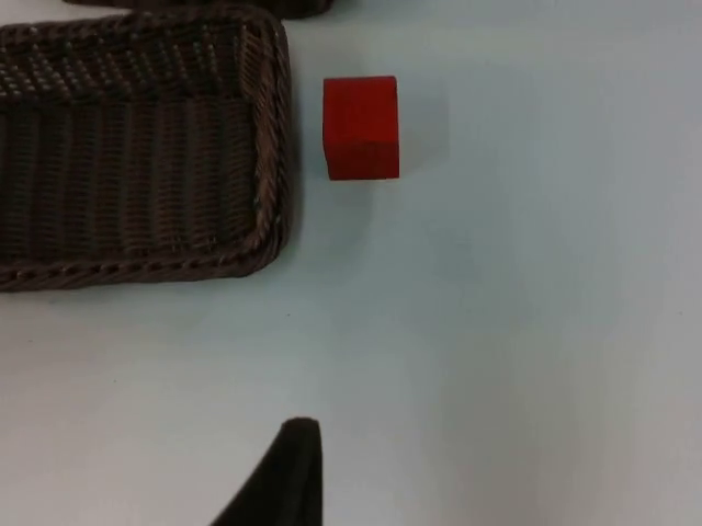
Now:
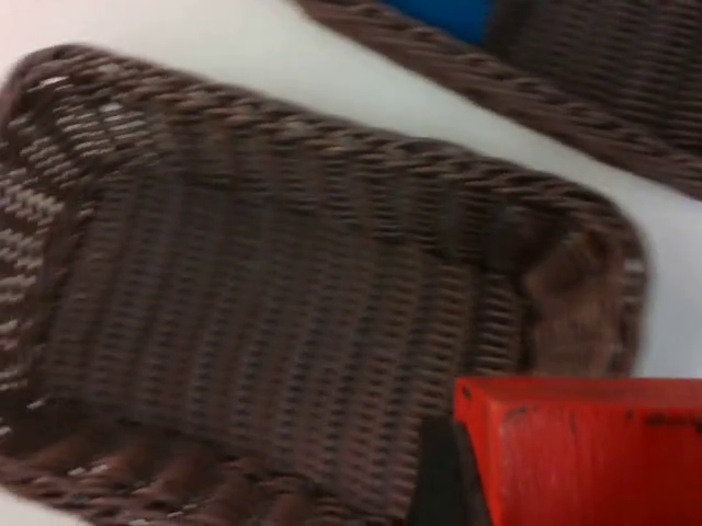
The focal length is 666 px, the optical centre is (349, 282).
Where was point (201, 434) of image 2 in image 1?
[57, 244]
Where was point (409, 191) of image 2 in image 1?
[136, 42]
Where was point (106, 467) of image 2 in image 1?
out of view
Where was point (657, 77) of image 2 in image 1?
out of view
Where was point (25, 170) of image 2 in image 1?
out of view
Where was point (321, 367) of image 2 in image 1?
[126, 177]
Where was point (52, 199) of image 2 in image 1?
out of view
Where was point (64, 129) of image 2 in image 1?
out of view
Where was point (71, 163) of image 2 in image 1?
out of view
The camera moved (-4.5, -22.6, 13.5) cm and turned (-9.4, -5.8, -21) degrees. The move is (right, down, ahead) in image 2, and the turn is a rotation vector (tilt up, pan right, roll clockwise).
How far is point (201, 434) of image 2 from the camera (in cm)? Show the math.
In image 1: (57, 244)
Lens distortion: small
With the camera's turn undone = (57, 244) rotated by (9.4, 5.8, 21) degrees = (177, 47)
Disparity in y = 47 - 434 = -387 px
Pixels from centre = 47 - 282 = -235 px
Depth = (focal length * move down - pixels from centre * move ahead) / disparity = (666 * (-22.6) - (-235) * 13.5) / (-387) = (-15051.6 - (-3172.5)) / (-387) = -11879.1 / (-387) = 30.7 cm
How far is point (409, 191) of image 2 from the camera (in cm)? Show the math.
In image 1: (136, 42)
Lens distortion: small
With the camera's turn undone = (136, 42) rotated by (9.4, 5.8, 21) degrees = (318, -136)
Disparity in y = -136 - 191 = -327 px
Pixels from centre = -136 - 282 = -418 px
Depth = (focal length * move down - pixels from centre * move ahead) / disparity = (666 * (-22.6) - (-418) * 13.5) / (-327) = (-15051.6 - (-5643)) / (-327) = -9408.6 / (-327) = 28.8 cm
